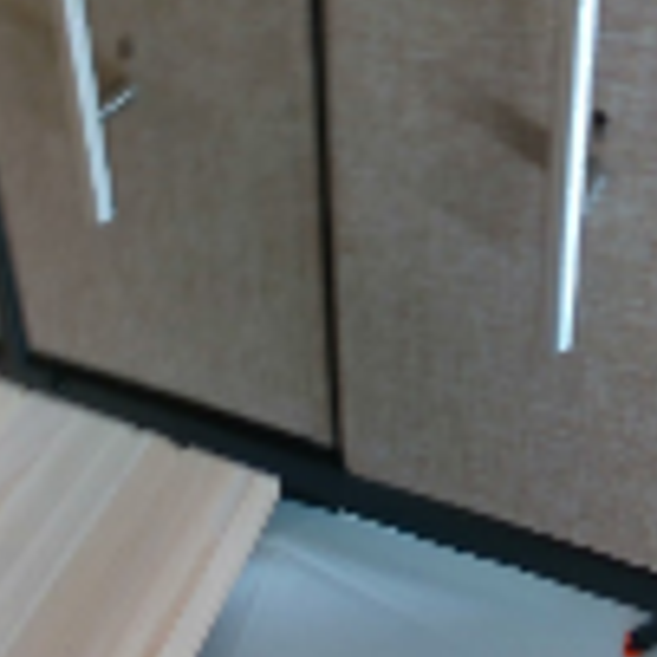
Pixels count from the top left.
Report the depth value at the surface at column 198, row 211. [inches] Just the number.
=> 15.0
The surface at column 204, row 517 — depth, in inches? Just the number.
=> 29.2
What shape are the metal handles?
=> They are long, thin, straight bars.
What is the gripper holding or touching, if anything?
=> Nothing that can be seen
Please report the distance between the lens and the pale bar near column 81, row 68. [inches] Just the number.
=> 14.7
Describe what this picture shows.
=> A blurry close view of two brownish cabinet fronts with shiny metal handles and a dark frame, with a light wooden board and a pale grey surface below them.
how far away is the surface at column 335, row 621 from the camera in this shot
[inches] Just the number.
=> 32.4
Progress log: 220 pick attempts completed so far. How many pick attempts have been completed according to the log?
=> 220 pick attempts
